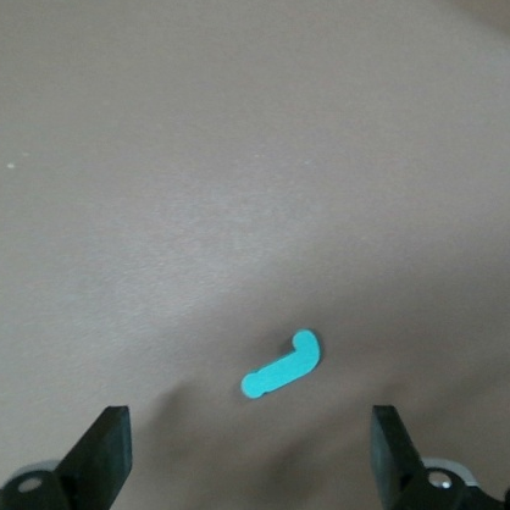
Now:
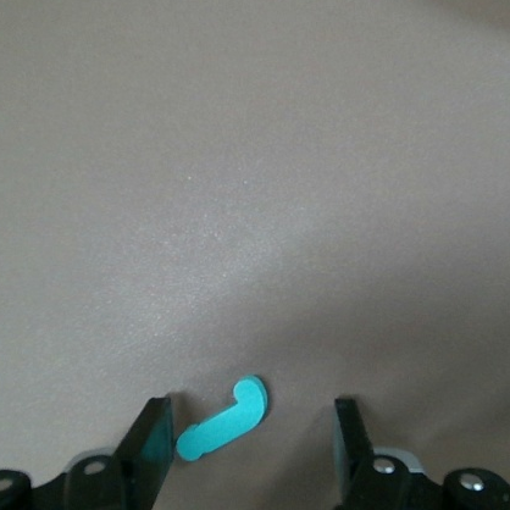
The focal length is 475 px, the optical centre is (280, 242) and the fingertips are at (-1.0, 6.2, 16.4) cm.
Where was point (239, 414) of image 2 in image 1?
[297, 360]
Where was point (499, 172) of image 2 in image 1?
out of view
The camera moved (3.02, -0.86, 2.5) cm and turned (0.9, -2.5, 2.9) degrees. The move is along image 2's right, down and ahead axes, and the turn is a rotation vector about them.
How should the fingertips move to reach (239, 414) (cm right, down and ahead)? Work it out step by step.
In image 1: (297, 360)
Lens distortion: small
Corrected for the turn = (297, 360) rotated by (-0.9, 2.5, -2.9) degrees = (324, 367)
Disparity in x = 324 − 239 = 85 px
Pixels from centre = 324 − 280 = 44 px
Depth = (focal length × move right − pixels from centre × move ahead) ÷ disparity = (475 × 3.02 − 44 × 2.5) ÷ 85 = (1434.5 − 110) ÷ 85 = 1324.5 ÷ 85 = 15.6 cm
Right of the camera = (x − centre x) × depth ÷ focal length = (239 − 280) × 15.6 ÷ 475 = -1.3 cm
Down from the camera = (y − centre y) × depth ÷ focal length = (414 − 242) × 15.6 ÷ 475 = 5.6 cm
From the fingertips = (right, down, depth) − fingertips = (-1.3, 5.6, 15.6) − (-1.0, 6.2, 16.4) = (-0.3, -0.6, -0.8) cm
Between the fingers? yes
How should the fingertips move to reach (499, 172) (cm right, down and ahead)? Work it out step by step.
In image 1: out of view, so can't triangulate
Depth by eye ≈ 16.3 cm
Right of the camera = (x − centre x) × depth ÷ focal length = (499 − 280) × 16.3 ÷ 475 = 7.5 cm
Down from the camera = (y − centre y) × depth ÷ focal length = (172 − 242) × 16.3 ÷ 475 = -2.4 cm
From the fingertips = (right, down, depth) − fingertips = (7.5, -2.4, 16.3) − (-1.0, 6.2, 16.4) = (8.5, -8.6, -0.1) cm
Between the fingers? no
